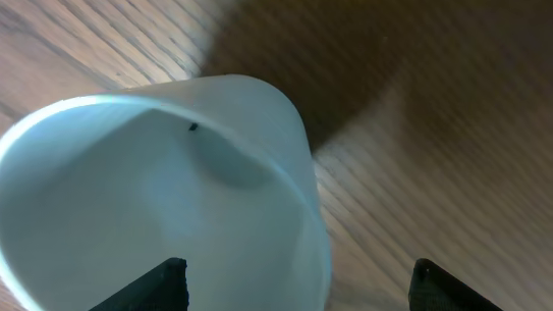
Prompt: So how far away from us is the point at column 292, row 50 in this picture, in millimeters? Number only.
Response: 134

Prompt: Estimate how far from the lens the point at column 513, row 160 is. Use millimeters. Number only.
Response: 136

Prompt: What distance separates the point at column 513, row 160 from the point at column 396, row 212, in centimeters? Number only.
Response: 5.5

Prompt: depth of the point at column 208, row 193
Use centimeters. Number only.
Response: 14.9

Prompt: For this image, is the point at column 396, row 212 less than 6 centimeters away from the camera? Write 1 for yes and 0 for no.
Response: 0

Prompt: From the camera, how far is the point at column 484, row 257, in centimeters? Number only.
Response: 15.5

